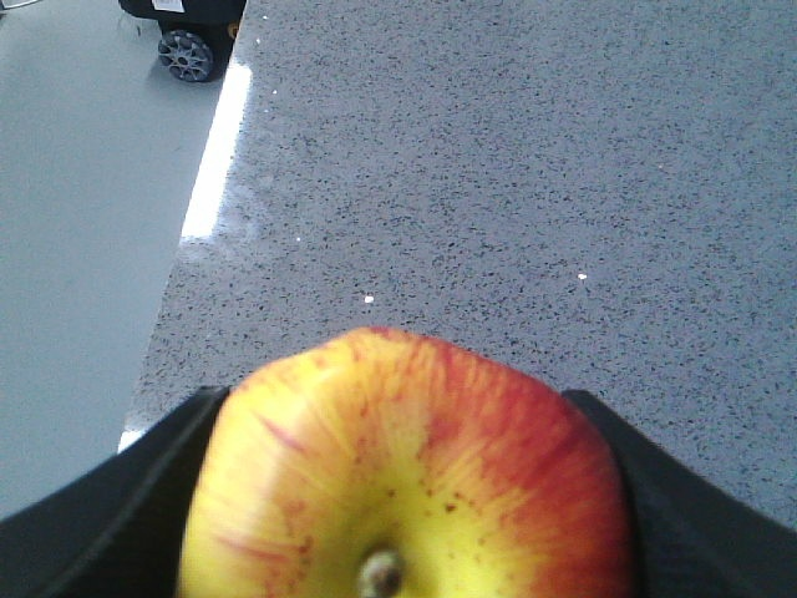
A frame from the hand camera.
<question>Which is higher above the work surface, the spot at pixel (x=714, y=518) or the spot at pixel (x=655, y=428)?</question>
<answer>The spot at pixel (x=714, y=518)</answer>
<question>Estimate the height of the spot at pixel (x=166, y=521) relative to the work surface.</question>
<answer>24.0 cm</answer>
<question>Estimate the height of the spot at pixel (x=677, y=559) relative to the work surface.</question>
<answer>25.0 cm</answer>
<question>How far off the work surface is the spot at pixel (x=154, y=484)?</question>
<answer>24.5 cm</answer>
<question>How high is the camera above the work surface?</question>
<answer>32.8 cm</answer>
